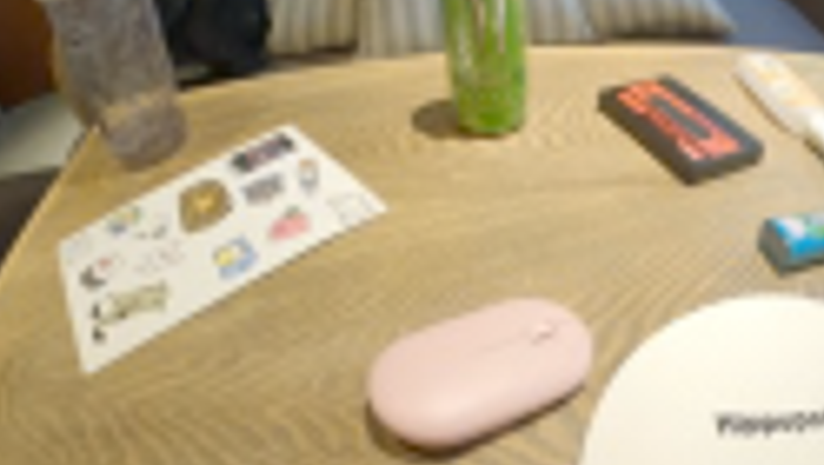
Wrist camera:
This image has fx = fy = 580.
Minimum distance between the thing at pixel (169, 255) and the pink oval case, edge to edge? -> 0.115 m
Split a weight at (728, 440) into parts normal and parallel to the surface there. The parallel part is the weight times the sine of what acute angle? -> 1°
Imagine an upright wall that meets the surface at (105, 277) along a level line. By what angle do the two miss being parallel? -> 89°
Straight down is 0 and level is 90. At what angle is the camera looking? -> 49°
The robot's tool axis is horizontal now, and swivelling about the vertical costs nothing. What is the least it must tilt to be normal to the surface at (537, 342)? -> 85°
